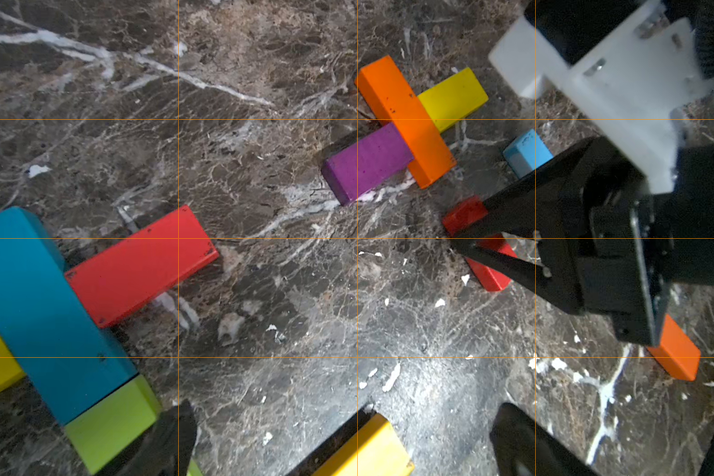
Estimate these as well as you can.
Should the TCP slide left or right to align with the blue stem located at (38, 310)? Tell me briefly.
Left, that's it.
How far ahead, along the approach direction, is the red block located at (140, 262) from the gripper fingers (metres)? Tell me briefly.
Approximately 0.066 m.
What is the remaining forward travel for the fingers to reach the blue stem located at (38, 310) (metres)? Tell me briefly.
0.044 m forward.
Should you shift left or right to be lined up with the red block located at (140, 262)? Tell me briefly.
Left, judging by the image.
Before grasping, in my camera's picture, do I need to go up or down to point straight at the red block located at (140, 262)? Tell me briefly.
Up, toward the red block located at (140, 262).
